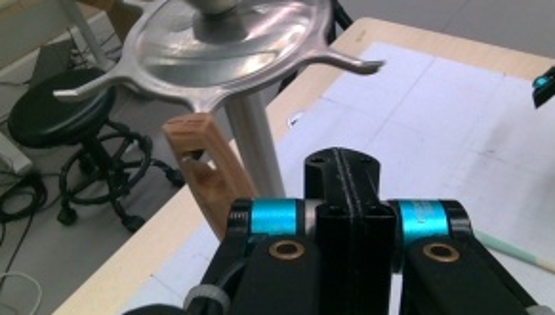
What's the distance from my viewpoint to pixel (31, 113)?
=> 3.9 feet
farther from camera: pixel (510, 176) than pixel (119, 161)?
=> no
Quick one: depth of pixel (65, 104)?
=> 4.0 feet
